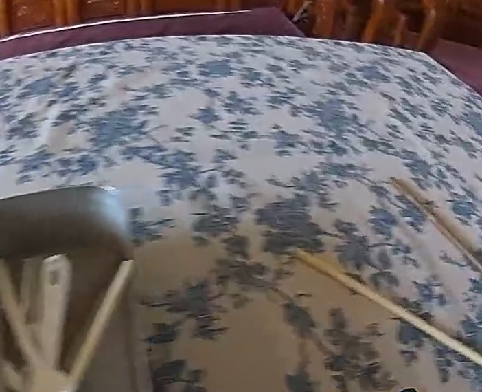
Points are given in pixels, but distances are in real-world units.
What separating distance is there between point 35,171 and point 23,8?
3.445 feet

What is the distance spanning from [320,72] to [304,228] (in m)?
0.332

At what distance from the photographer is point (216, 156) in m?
0.377

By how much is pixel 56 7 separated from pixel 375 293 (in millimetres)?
1249

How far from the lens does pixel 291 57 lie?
1.994ft

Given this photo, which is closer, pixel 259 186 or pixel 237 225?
pixel 237 225

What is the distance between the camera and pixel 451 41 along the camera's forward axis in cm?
130.7

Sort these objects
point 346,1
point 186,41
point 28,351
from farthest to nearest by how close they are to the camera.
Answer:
point 346,1, point 186,41, point 28,351

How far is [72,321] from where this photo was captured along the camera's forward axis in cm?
23.2

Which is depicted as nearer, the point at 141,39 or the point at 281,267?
the point at 281,267

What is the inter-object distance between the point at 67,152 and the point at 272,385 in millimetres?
283

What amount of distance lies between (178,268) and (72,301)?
73 mm

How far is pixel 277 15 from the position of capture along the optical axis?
1182 mm

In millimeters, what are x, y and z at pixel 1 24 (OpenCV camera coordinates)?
(-721, -570, 1086)

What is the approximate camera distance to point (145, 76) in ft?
1.695

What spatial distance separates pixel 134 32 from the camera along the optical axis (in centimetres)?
103.1

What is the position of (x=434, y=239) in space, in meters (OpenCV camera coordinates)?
(0.158, 0.030, 0.320)

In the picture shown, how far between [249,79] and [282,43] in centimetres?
18.3

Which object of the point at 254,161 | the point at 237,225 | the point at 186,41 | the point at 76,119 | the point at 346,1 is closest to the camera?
the point at 237,225

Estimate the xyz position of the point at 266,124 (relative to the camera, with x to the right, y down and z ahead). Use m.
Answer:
(0.026, -0.075, 0.434)

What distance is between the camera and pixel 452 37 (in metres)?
1.383

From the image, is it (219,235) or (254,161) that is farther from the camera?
(254,161)

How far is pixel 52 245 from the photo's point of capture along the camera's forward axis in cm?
26.4
